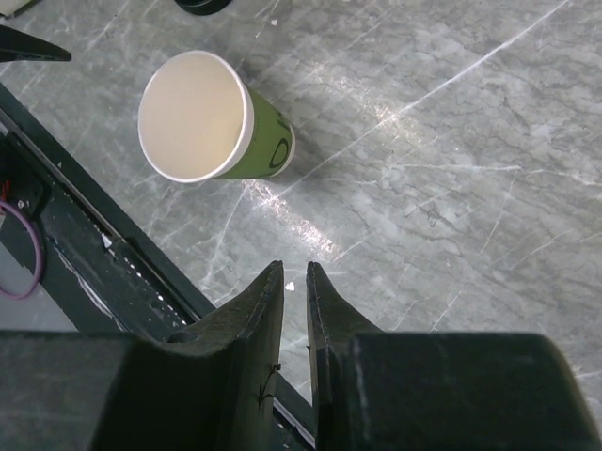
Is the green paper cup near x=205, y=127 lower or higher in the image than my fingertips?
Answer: higher
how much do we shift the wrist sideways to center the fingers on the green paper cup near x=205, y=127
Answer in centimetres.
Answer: 7.6 centimetres to the left
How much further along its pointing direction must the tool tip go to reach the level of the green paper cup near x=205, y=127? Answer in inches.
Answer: about 6.3 inches
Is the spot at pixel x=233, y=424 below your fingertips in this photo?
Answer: yes
